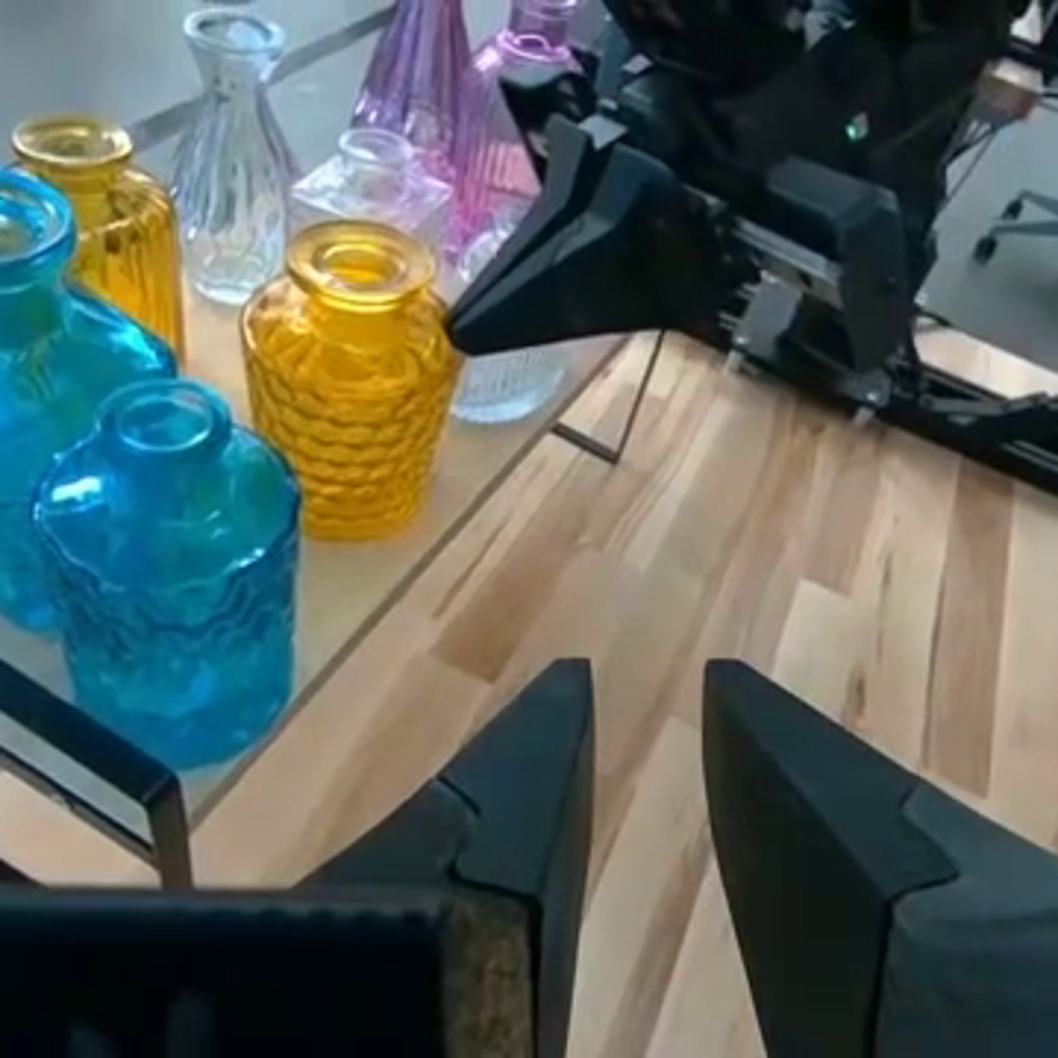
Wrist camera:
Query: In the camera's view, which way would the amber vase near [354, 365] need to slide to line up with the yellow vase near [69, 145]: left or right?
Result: left
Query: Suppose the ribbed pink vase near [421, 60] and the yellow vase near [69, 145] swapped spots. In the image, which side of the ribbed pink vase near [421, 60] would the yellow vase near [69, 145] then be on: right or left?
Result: right
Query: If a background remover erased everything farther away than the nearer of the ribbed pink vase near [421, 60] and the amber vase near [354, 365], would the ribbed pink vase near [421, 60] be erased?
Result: yes
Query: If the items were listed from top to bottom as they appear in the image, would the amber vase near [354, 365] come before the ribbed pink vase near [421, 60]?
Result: no
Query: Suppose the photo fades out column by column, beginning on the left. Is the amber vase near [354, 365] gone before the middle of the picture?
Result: yes
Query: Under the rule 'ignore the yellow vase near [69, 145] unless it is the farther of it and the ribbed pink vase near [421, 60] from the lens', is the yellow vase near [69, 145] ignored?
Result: yes
